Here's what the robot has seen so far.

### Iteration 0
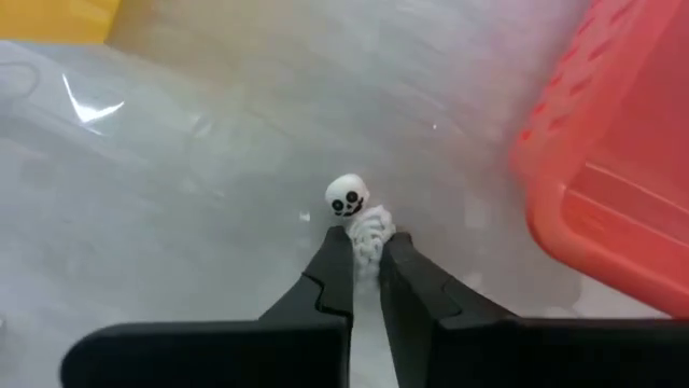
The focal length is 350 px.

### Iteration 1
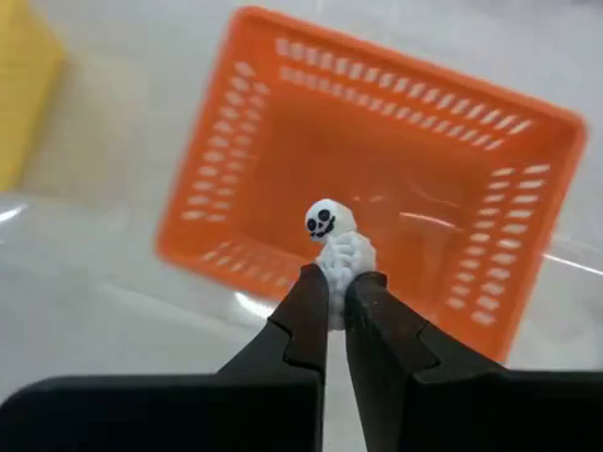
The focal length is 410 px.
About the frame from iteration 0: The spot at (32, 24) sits 0.087 m from the camera.
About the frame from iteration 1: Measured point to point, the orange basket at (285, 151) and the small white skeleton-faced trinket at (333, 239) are 0.123 m apart.
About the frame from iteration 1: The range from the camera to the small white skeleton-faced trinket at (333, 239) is 0.111 m.
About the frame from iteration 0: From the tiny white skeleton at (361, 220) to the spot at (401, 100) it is 0.037 m.
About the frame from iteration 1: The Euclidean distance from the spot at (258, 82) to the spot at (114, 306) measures 0.147 m.
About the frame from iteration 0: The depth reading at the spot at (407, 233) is 0.104 m.
